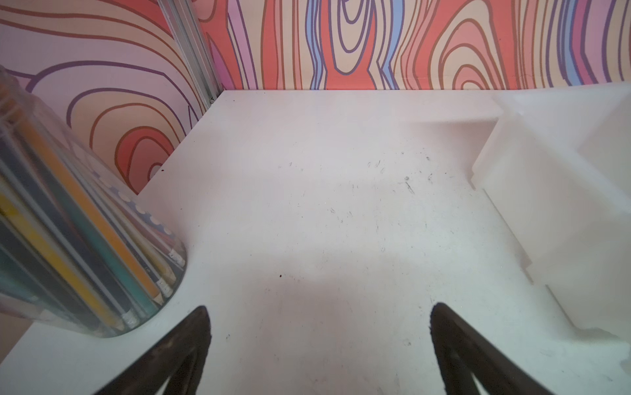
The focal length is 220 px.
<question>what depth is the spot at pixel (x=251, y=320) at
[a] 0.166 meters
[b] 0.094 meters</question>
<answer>[a]</answer>
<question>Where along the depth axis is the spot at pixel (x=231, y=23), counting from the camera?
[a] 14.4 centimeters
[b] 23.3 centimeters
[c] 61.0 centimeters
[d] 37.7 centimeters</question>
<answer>[d]</answer>
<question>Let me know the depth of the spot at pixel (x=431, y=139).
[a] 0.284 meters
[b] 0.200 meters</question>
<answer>[a]</answer>
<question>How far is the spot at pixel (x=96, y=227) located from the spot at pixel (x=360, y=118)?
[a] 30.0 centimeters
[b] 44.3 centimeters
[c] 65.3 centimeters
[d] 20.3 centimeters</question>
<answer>[a]</answer>
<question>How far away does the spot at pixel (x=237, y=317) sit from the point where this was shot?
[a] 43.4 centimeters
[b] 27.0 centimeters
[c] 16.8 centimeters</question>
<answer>[c]</answer>
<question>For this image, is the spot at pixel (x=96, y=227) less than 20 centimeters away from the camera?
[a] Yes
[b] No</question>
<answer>[a]</answer>
